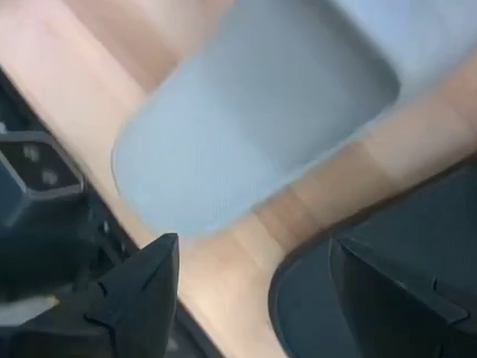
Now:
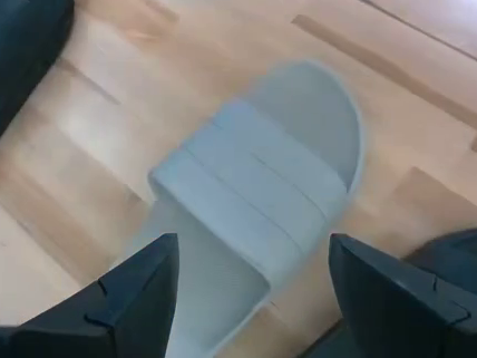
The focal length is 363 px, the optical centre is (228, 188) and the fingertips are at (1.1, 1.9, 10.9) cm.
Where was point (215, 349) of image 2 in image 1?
[293, 175]
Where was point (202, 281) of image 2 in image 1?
[299, 89]
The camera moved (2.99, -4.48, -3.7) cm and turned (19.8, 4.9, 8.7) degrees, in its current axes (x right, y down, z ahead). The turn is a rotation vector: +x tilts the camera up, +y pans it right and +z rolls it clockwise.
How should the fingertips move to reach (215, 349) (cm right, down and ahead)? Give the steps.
Match in image 1: (293, 175)
Lens distortion: small
Without the rotation = (293, 175) rotated by (-19.8, -4.9, -8.7) degrees = (270, 295)
Parallax in x = 270 - 215 = 55 px
Pixels from centre = 270 - 228 = 42 px
Depth = (focal length * move right - pixels from centre * move ahead) / parallax = (363 * 2.99 - 42 * (-3.7)) / 55 = (1085.37 - (-155.4)) / 55 = 1240.77 / 55 = 22.6 cm
Right of the camera = (x - centre x) * depth / focal length = (215 - 228) * 22.6 / 363 = -0.8 cm
Down from the camera = (y - centre y) * depth / focal length = (349 - 188) * 22.6 / 363 = 10.0 cm
Offset = (right, down, depth) - fingertips = (-0.8, 10.0, 22.6) - (1.1, 1.9, 10.9) = (-1.9, 8.1, 11.7) cm
Would closing now pinch that exact spot? no
